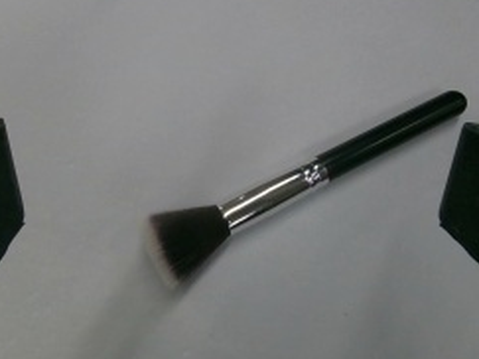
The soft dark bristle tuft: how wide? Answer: 1.2 inches.
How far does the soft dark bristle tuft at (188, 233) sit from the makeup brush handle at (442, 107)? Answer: 4.8 inches.
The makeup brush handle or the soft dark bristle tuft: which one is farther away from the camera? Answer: The makeup brush handle.
